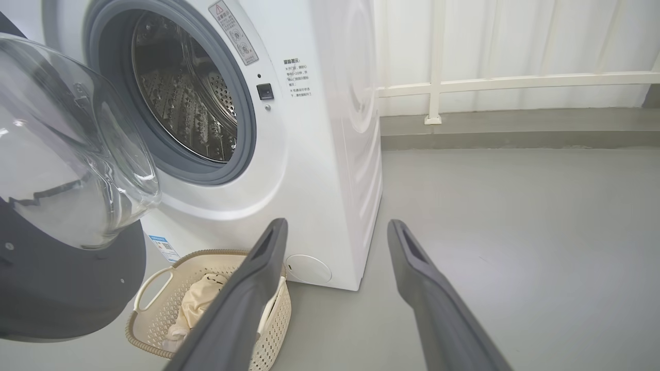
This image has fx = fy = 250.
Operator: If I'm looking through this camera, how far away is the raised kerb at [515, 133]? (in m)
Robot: 0.983
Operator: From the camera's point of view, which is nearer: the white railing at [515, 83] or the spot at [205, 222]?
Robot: spot at [205, 222]
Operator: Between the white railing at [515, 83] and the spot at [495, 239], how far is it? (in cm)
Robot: 73.9
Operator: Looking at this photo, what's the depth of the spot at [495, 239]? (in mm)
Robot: 664
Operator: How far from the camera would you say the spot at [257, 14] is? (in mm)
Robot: 294
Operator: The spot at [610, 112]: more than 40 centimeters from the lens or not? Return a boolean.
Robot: True
